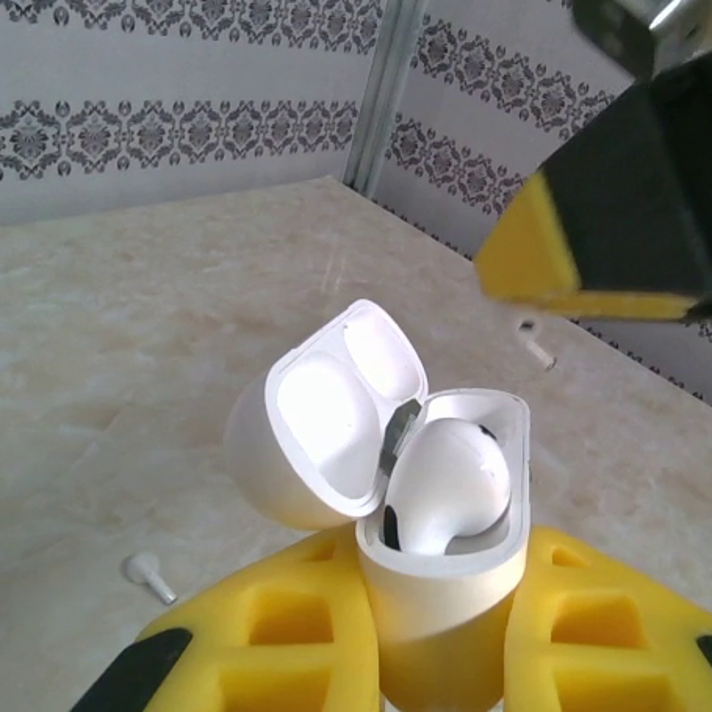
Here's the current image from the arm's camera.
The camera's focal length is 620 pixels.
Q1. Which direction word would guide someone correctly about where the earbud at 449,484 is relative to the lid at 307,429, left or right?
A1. right

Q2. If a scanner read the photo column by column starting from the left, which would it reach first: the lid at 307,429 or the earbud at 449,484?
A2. the lid

